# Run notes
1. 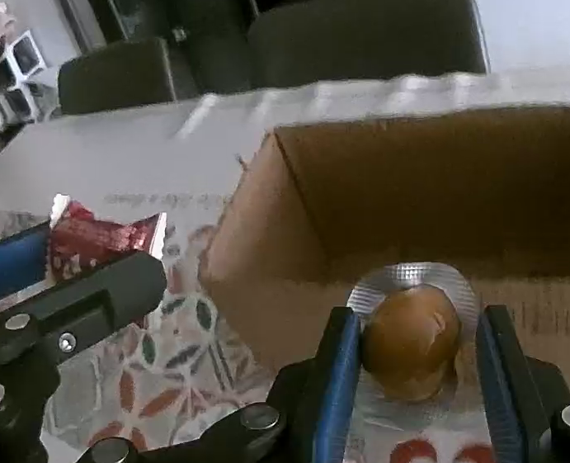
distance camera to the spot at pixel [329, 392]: 8.7 centimetres
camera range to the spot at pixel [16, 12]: 194.6 centimetres
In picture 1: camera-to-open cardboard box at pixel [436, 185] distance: 36.0 centimetres
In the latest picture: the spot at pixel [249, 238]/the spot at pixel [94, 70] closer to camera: The spot at pixel [249, 238]
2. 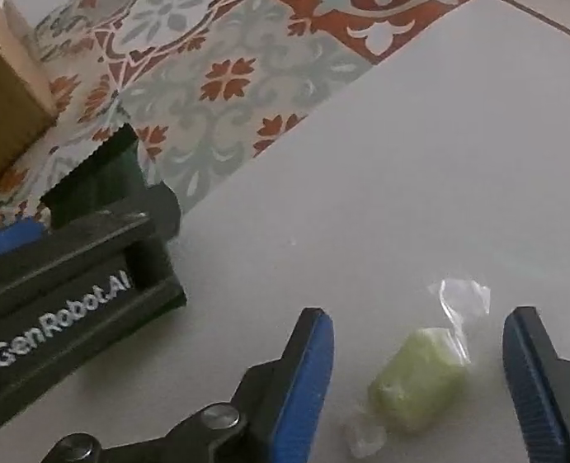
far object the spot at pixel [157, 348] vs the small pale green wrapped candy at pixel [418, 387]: The spot at pixel [157, 348]
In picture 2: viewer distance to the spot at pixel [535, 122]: 14.5 centimetres
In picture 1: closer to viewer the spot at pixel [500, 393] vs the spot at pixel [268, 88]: The spot at pixel [500, 393]
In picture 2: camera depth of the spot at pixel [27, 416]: 17.0 centimetres
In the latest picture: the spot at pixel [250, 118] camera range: 19.5 centimetres
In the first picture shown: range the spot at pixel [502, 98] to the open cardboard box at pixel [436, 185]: 28.5 centimetres
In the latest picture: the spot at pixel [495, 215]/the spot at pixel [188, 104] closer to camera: The spot at pixel [495, 215]
